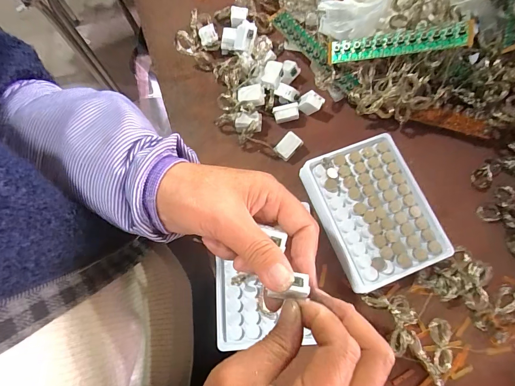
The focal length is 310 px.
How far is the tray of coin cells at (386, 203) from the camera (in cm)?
30.2
